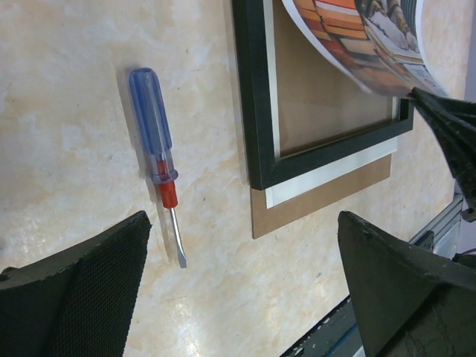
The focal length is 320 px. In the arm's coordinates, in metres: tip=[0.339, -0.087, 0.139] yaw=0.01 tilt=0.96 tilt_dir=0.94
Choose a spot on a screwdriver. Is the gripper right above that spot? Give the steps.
Screwdriver: at (143, 78)
Spot straight below the gripper: (136, 184)
Gap right in the image: about 0.001 m
Gap up in the image: about 0.076 m
Image right, in the arm's axes = (cos(yaw), sin(yaw)) = (cos(0.01), sin(0.01)) = (1.000, 0.010)
Image up, in the arm's axes = (-sin(yaw), cos(yaw)) = (-0.010, 1.000)
Move = gap right * image right + gap up * image up = 0.001 * (1.000, 0.010) + 0.076 * (-0.010, 1.000) = (0.000, 0.076) m
Target = tip + move = (0.339, -0.087) + (0.000, 0.076) = (0.339, -0.011) m
Distance to move = sqrt(0.000^2 + 0.076^2) = 0.076 m
Lined up (within 0.02 m)? 0.076 >= 0.02, so no
